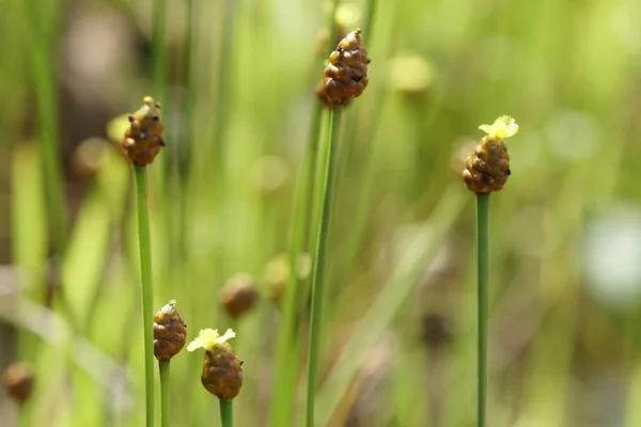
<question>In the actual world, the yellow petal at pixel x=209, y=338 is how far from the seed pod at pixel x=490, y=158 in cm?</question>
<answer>About 7.9 centimetres, straight-line.</answer>
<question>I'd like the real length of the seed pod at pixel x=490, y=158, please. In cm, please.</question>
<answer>I'd put the seed pod at pixel x=490, y=158 at 2.0 centimetres.</answer>
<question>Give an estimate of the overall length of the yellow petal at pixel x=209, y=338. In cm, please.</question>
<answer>Maybe 1.1 centimetres.</answer>
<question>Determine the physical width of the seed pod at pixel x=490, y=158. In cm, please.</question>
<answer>Just about 0.9 centimetres.</answer>
